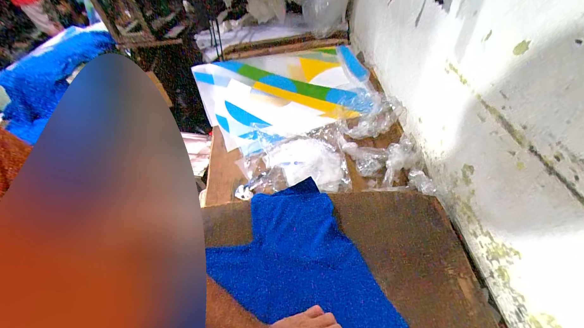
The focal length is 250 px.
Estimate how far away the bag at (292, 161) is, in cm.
71.5
